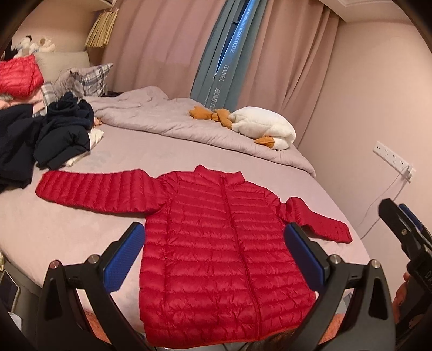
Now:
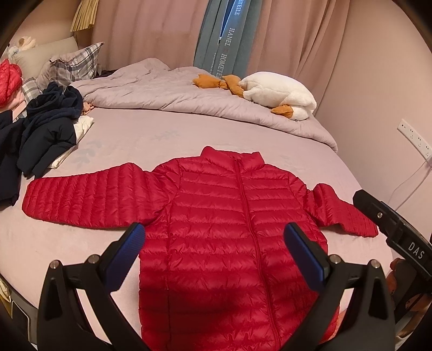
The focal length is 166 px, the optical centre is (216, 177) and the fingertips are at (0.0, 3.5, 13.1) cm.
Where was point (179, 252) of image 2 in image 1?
[175, 232]
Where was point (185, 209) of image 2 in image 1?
[181, 206]
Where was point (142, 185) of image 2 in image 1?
[149, 186]
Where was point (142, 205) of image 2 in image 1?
[149, 198]
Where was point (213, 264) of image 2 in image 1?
[201, 243]
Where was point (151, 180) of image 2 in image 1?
[156, 183]
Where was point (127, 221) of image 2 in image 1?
[137, 208]
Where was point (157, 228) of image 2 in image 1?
[159, 216]
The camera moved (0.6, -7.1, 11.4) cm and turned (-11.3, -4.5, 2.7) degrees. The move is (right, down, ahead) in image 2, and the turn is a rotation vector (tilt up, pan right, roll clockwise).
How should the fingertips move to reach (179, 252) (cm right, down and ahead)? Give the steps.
Match in image 1: (175, 232)
Lens distortion: small
With the camera's turn undone = (175, 232) rotated by (11.3, 4.5, -2.7) degrees = (192, 198)
Disparity in y = 198 − 252 = -54 px
Pixels from centre = 198 − 177 = 21 px
Depth = (focal length × move down − pixels from centre × move ahead) ÷ disparity = (166 × (-7.1) − 21 × 11.4) ÷ (-54) = (-1178.6 − 239.4) ÷ (-54) = -1418 ÷ (-54) = 26.3 cm
Right of the camera ≈ -6.5 cm
Down from the camera ≈ 13.1 cm
From the fingertips = (right, down, depth) − fingertips = (-6.5, 13.1, 26.3) − (0.0, 3.5, 13.1) = (-6.5, 9.6, 13.2) cm
Is that point where the fingertips would close? no
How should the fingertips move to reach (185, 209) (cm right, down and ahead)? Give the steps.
Match in image 1: (181, 206)
Lens distortion: small
With the camera's turn undone = (181, 206) rotated by (11.3, 4.5, -2.7) degrees = (195, 174)
Disparity in y = 174 − 209 = -35 px
Pixels from centre = 174 − 177 = -3 px
Depth = (focal length × move down − pixels from centre × move ahead) ÷ disparity = (166 × (-7.1) − (-3) × 11.4) ÷ (-35) = (-1178.6 − (-34.2)) ÷ (-35) = -1144.4 ÷ (-35) = 32.7 cm
Right of the camera ≈ -6.2 cm
Down from the camera ≈ 6.7 cm
From the fingertips = (right, down, depth) − fingertips = (-6.2, 6.7, 32.7) − (0.0, 3.5, 13.1) = (-6.2, 3.2, 19.6) cm
Is that point where the fingertips would close? no
